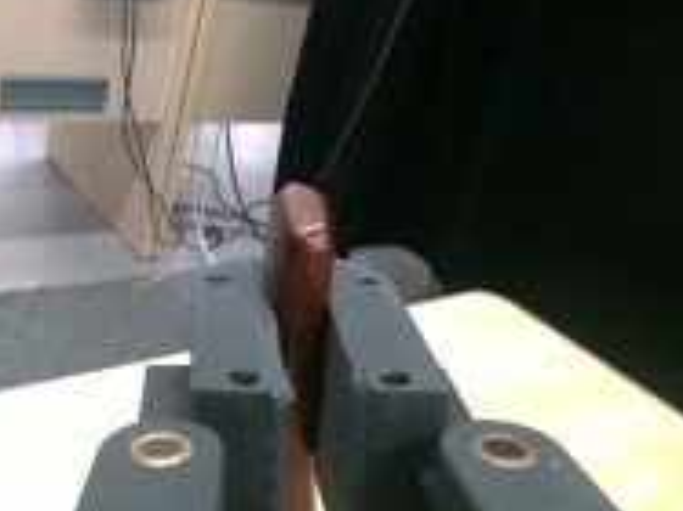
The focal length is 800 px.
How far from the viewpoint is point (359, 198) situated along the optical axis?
154.4 cm

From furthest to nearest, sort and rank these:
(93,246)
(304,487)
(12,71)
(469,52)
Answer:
(93,246)
(469,52)
(12,71)
(304,487)

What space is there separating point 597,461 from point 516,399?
0.056m

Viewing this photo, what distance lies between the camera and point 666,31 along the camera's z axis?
1288 mm

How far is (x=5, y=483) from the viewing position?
1.023 feet

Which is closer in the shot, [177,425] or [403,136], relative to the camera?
[177,425]

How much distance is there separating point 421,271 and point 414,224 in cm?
10.4

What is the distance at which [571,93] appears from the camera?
4.645 ft

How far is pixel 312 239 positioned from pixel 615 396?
1.592ft

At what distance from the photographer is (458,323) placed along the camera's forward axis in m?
0.565

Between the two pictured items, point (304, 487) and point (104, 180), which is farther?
point (104, 180)

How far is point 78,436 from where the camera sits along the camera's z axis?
0.350 meters

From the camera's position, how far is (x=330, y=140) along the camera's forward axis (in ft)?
4.897

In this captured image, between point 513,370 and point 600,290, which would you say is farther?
point 600,290

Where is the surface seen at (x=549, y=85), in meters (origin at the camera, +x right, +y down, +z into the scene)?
(0.347, -0.290, 1.446)

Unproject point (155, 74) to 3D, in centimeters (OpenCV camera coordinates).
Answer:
(-36.4, -35.2, 151.2)

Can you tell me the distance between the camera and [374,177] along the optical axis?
5.052 feet

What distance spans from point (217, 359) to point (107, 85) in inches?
58.20

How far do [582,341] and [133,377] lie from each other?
3.786 feet

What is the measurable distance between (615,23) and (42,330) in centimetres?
109.1

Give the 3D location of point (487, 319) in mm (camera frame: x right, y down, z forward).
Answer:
(99, 45, 581)

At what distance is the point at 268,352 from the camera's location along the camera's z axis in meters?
0.086

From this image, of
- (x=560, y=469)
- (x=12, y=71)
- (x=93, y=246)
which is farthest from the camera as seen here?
(x=93, y=246)
